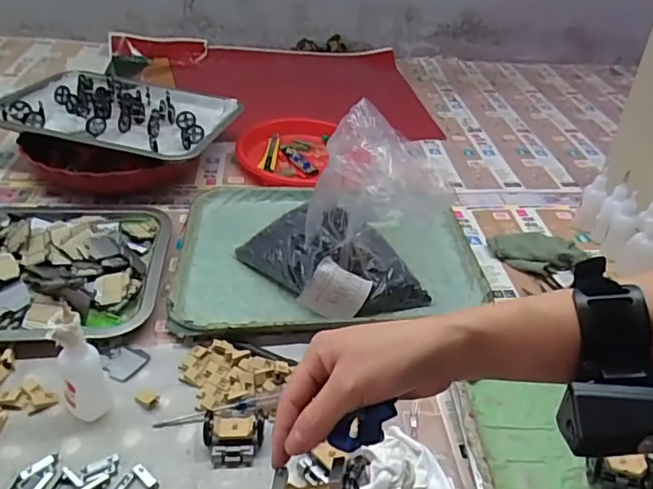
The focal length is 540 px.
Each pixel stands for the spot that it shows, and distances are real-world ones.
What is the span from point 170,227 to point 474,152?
1.775 ft

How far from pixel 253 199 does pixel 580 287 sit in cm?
51.6

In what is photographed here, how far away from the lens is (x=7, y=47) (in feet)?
3.839

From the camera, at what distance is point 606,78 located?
1.274 meters

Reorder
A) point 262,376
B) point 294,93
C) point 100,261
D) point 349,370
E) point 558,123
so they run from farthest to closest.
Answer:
1. point 294,93
2. point 558,123
3. point 100,261
4. point 262,376
5. point 349,370

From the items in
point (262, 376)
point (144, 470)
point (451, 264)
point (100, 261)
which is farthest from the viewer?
point (451, 264)

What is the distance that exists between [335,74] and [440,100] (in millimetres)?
282

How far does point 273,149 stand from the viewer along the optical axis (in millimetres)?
895

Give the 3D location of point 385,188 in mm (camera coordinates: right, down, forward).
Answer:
(55, -53, 500)

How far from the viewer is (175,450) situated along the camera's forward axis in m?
0.449

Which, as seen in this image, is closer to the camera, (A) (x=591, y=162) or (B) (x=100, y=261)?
(B) (x=100, y=261)

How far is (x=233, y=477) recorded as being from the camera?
1.412 feet

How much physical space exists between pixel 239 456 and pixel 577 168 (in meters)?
0.750

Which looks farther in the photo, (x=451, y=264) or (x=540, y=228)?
(x=540, y=228)

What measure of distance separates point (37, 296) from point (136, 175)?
229 mm

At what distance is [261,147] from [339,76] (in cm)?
48.4

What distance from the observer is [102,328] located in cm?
53.1

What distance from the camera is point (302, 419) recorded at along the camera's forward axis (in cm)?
31.5

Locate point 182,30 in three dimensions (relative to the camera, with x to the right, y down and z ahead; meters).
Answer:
(-0.660, -0.990, 2.485)

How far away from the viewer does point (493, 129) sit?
101.6cm

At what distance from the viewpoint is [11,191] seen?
744mm

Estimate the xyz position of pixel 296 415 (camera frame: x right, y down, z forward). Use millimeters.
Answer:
(-17, 101, 326)

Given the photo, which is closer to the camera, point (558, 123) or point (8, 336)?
point (8, 336)
